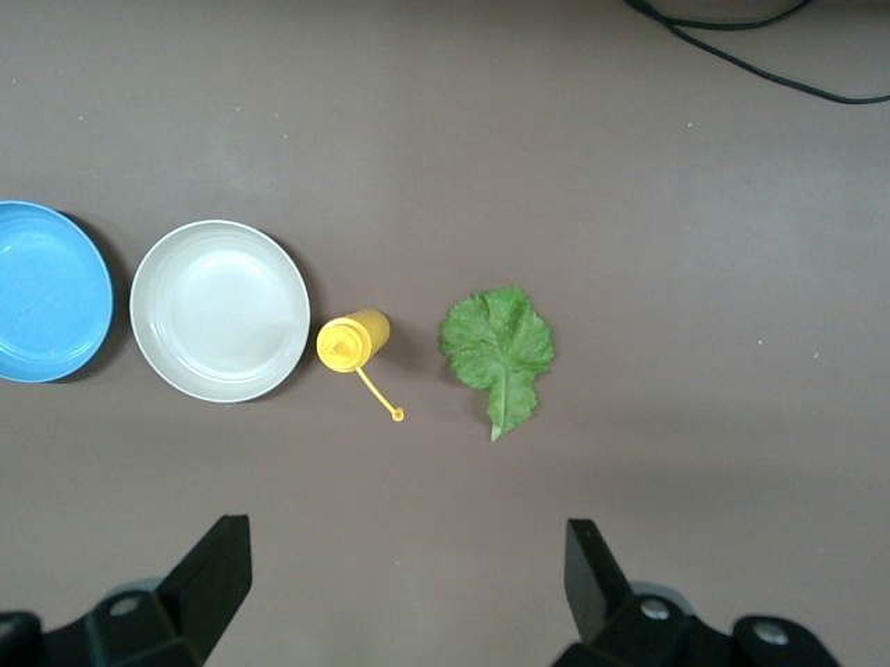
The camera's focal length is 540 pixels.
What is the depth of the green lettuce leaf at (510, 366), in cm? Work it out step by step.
Actual size ≈ 14.1 cm
Edge pixels: (472, 296), (533, 407)
Size in the image = √((533 − 472)² + (407 − 296)²) = 127 px
Depth = focal length × actual size / size in the image = 540 × 14.1 / 127 = 60.0 cm
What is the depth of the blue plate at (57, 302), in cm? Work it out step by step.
Actual size ≈ 18.4 cm
Edge pixels: (56, 211), (56, 378)
Size in the image = 378 − 211 = 167 px
Depth = focal length × actual size / size in the image = 540 × 18.4 / 167 = 59.5 cm
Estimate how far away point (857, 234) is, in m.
0.575
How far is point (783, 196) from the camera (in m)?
0.572
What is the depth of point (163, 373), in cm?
59.5
